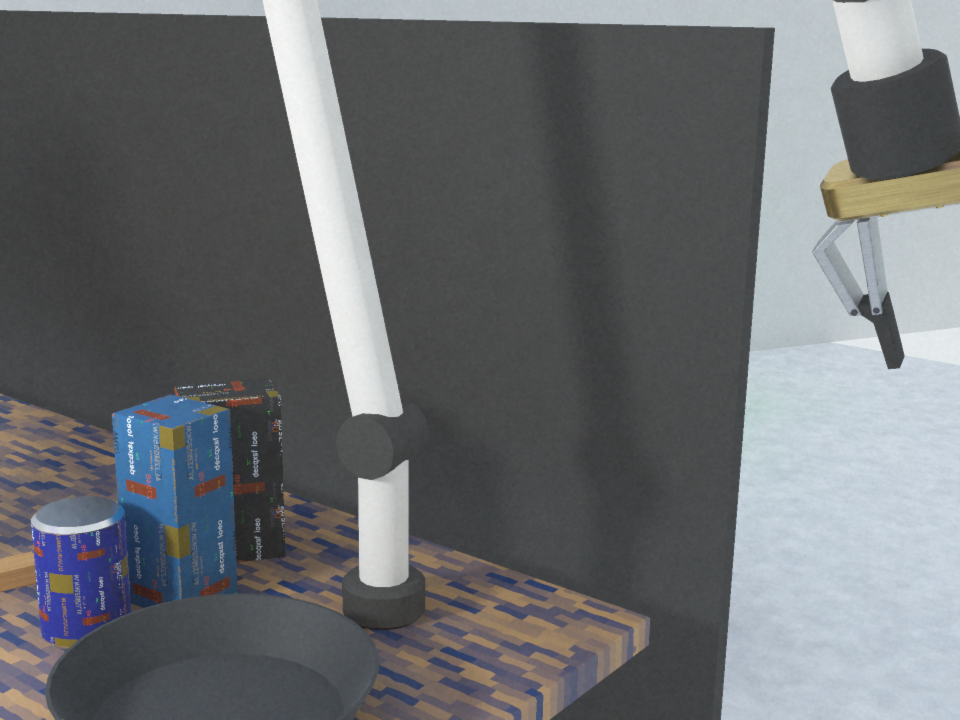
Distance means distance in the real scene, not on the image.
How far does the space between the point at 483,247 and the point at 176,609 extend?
48.9 cm

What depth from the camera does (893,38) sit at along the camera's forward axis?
2.383 feet

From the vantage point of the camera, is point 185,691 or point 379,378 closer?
point 185,691

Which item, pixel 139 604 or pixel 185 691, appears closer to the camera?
pixel 185 691

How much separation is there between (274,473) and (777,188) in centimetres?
413.5

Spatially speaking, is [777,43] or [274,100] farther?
[777,43]

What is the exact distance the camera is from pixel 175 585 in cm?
106.3

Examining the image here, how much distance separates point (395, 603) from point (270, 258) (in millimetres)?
568

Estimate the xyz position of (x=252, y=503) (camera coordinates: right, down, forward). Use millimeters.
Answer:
(-217, 137, 1176)

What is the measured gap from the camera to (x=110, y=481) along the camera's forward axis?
1385 millimetres

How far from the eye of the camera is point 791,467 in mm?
3828

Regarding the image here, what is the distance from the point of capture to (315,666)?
3.248 ft

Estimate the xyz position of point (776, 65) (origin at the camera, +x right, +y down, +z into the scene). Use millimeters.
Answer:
(1160, -1152, 4832)

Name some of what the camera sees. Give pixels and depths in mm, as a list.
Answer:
- can (80, 567): 999 mm

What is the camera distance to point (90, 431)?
5.072ft

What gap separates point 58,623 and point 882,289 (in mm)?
694

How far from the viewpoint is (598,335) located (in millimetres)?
1214

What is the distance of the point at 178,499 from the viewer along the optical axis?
1.040 meters
